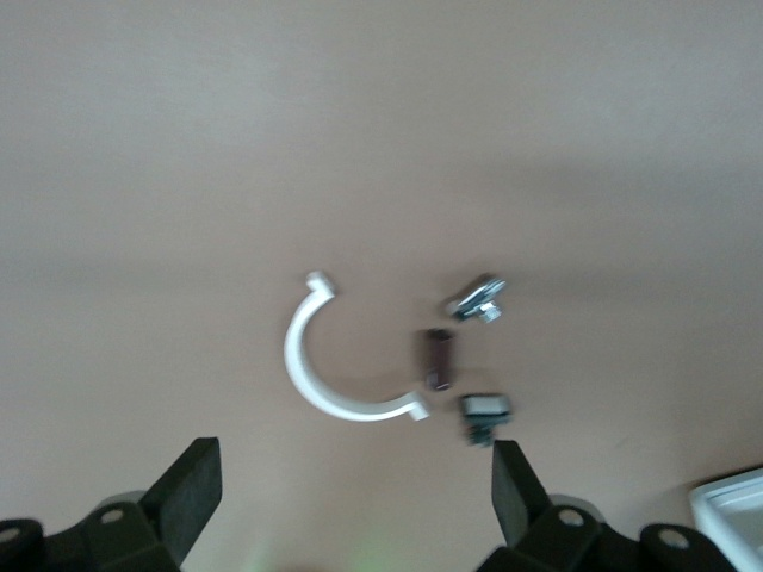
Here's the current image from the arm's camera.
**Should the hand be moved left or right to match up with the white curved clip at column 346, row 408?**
That's left.

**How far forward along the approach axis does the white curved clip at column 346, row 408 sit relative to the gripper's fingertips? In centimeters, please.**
34.2 cm.

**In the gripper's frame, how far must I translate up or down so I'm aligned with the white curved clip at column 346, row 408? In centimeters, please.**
Go 9.8 cm down.

